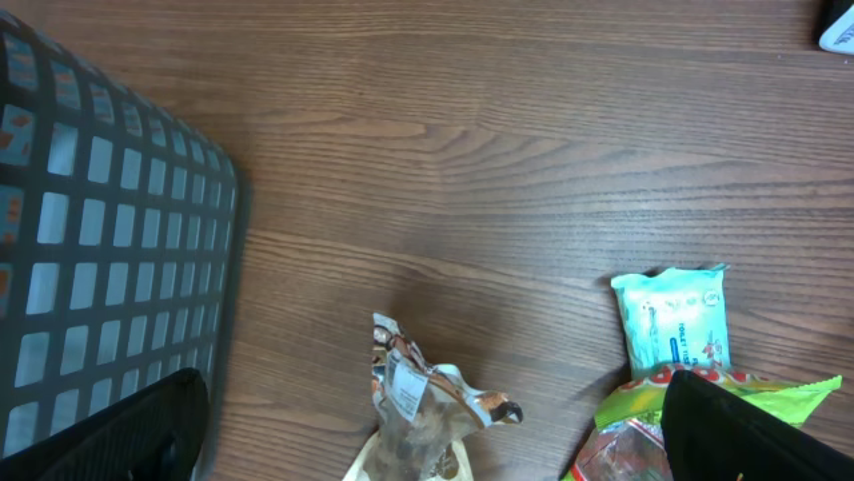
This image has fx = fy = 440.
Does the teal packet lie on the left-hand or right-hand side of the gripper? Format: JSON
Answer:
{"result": "right"}
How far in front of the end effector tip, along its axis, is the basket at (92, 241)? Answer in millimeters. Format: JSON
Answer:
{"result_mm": 145}
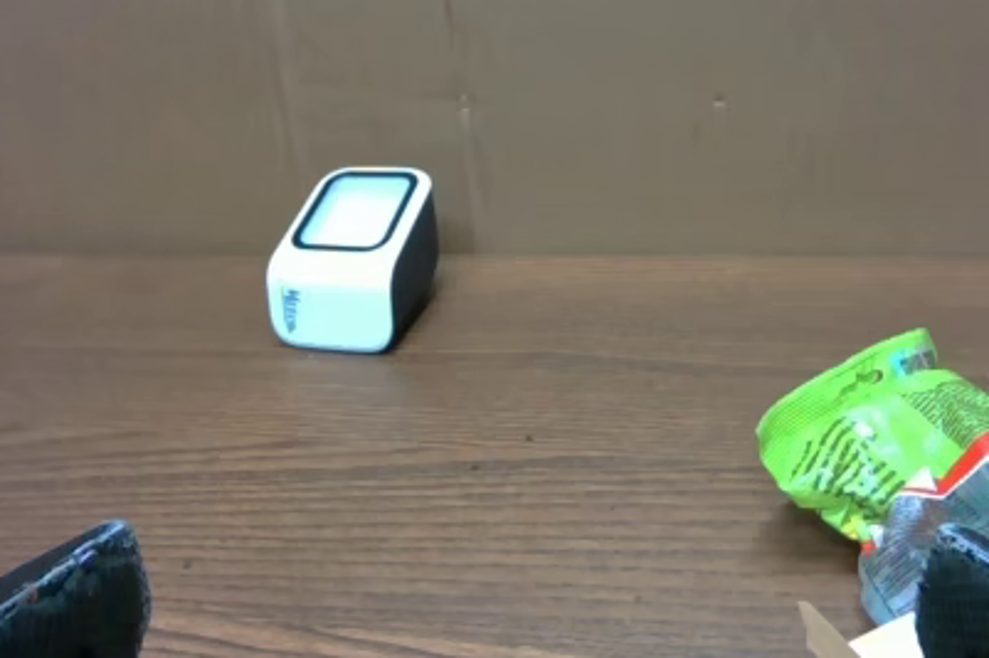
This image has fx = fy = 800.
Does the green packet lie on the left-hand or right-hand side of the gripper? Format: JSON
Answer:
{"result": "right"}
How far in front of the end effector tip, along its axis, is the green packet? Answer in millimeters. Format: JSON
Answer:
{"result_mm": 206}
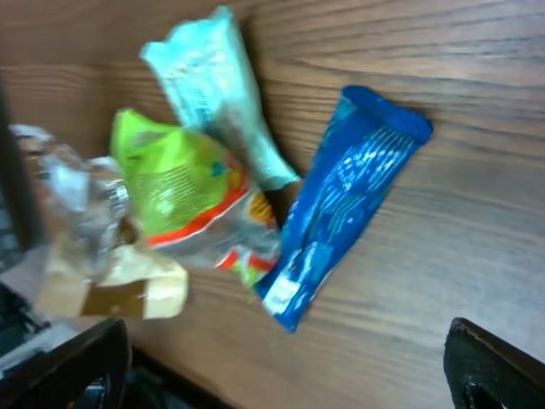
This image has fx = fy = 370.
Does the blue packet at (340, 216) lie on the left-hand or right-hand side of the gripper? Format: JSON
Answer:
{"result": "right"}
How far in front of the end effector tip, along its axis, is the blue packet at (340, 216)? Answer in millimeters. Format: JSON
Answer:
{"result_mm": 121}
